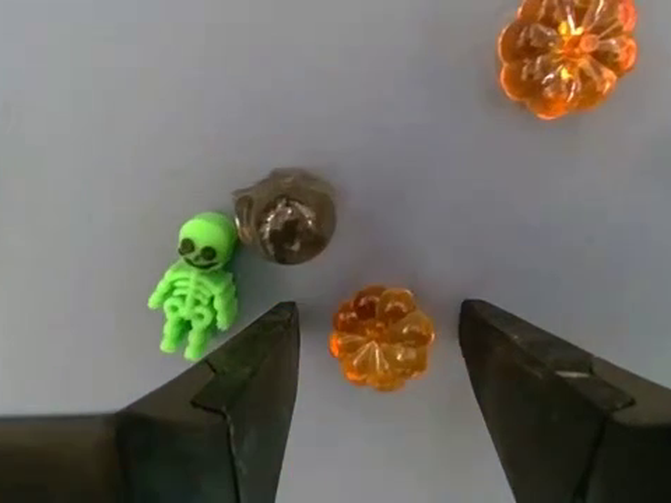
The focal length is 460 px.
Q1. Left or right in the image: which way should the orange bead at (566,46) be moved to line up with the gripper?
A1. Left

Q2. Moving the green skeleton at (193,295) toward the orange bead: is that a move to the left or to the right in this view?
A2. Right

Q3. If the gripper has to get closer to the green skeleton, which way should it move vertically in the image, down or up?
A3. Up

